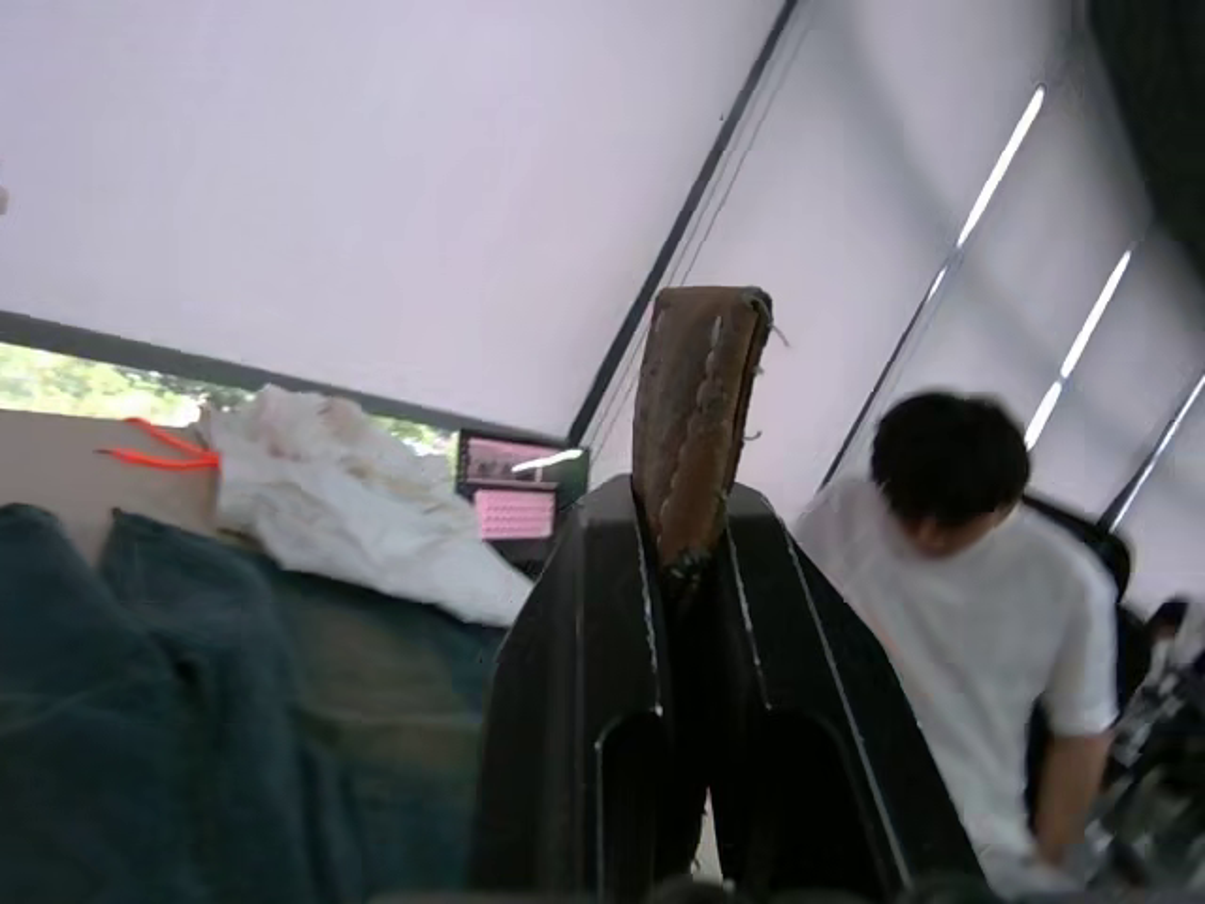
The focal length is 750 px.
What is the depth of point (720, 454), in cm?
7.2
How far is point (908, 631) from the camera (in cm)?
94.1
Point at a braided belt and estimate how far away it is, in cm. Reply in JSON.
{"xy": [701, 424], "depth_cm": 7.2}
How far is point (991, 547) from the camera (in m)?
0.931
